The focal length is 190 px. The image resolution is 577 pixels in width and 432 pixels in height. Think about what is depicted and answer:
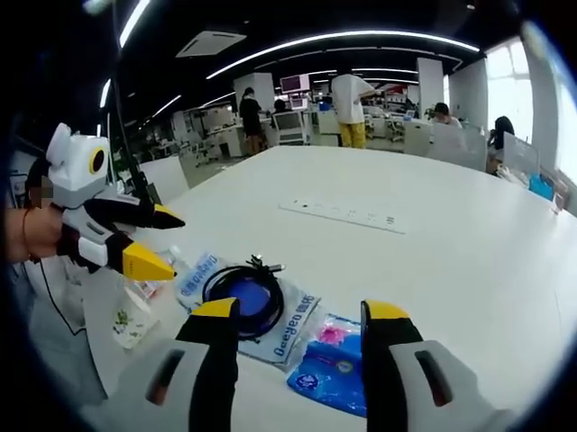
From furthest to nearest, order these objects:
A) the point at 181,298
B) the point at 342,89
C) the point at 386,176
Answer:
the point at 342,89
the point at 386,176
the point at 181,298

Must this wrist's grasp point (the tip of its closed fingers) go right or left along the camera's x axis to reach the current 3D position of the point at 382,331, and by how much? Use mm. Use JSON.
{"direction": "right", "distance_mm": 27}

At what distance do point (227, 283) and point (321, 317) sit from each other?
144 mm

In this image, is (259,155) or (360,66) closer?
(259,155)

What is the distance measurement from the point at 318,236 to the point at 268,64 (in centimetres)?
570.9

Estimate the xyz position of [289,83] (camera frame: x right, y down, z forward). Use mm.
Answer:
(-125, -2499, 2840)

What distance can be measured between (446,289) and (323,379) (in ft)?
0.716

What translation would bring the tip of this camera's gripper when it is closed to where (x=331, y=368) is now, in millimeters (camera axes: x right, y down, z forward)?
(25, 101, 24)

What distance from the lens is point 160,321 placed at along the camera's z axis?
0.216m

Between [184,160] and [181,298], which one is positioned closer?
[181,298]

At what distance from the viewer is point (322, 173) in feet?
2.033

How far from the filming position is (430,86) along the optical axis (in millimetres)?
3086

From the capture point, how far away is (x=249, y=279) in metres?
0.267

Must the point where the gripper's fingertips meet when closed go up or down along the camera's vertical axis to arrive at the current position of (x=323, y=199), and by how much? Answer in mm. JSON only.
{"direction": "up", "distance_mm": 105}

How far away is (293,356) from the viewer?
16.2 cm

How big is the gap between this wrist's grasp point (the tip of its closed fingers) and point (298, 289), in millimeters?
129

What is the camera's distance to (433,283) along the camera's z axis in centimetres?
22.3

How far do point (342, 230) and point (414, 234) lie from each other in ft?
0.484

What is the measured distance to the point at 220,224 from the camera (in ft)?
1.419

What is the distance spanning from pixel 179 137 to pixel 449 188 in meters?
5.945

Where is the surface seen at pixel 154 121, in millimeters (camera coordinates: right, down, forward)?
(-4102, -2841, 3787)

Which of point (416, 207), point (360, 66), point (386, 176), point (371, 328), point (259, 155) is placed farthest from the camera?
point (360, 66)

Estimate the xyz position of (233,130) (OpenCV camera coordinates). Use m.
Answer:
(-1.370, -1.952, 3.674)

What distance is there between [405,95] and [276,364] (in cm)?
618.9

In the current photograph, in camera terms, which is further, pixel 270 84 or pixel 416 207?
pixel 270 84

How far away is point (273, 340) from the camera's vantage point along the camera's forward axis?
19.2 centimetres

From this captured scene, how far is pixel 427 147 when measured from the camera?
2127mm
